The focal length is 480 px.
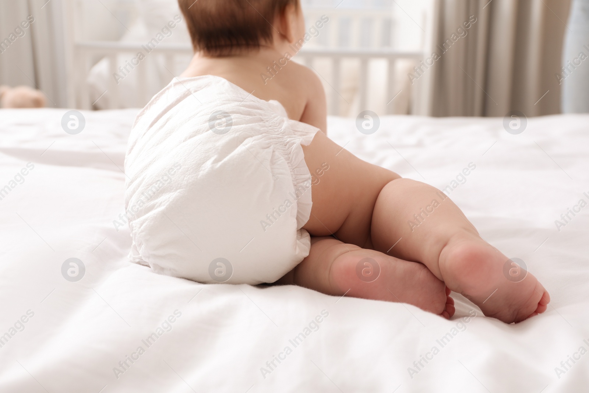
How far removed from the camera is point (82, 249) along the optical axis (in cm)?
59

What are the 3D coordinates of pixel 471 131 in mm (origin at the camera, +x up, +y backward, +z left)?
(192, -1402, -521)

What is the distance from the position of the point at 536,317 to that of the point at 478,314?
2.6 inches

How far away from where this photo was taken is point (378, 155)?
1.16 meters

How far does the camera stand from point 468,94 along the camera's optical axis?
2695mm

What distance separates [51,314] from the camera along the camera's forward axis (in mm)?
460

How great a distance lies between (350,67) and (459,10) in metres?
0.73

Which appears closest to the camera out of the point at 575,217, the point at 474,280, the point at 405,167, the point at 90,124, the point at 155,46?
the point at 474,280

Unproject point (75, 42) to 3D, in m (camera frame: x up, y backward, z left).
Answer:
(0.75, -2.33, 1.07)

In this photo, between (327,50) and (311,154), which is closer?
(311,154)

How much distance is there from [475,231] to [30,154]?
0.92m

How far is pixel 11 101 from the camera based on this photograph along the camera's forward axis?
2258 millimetres

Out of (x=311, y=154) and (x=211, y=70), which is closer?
(x=311, y=154)

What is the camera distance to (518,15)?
2547mm

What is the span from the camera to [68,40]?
7.51ft

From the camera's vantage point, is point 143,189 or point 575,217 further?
point 575,217

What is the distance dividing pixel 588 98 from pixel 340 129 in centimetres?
107

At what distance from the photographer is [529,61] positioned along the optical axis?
251 cm

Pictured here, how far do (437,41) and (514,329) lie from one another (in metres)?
2.37

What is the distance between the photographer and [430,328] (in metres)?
0.43

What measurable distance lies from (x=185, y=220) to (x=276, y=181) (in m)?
0.11

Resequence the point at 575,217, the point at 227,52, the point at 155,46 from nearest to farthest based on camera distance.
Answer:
the point at 575,217, the point at 227,52, the point at 155,46

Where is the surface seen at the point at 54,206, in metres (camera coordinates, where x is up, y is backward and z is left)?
(-0.02, -0.74, 0.37)
